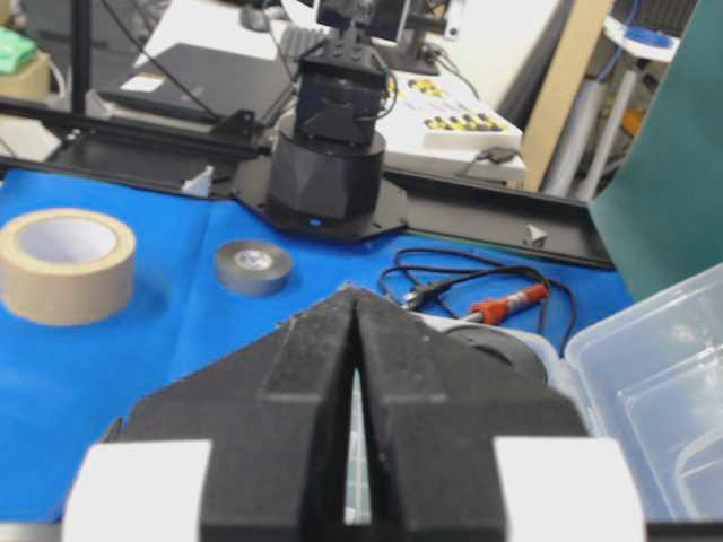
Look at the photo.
- Which is more close to camera, pixel column 79, row 287 or pixel column 139, row 113?
- Pixel column 79, row 287
- What's the range from the camera to pixel column 44, row 108? I need it in m.
- 0.917 m
- By what amount is pixel column 565, row 212 deeper than pixel column 50, row 223? I need it in m.
- 0.319 m
- Can you tell if pixel column 52, row 343 is more than 0.8 m away from the camera?
- No
- What's the range from the camera to pixel column 226, row 497? I need it in m.
- 0.078 m
- Please compute the straight-line distance between pixel column 79, row 287 and pixel column 52, row 343. I need it in m.
- 0.047 m
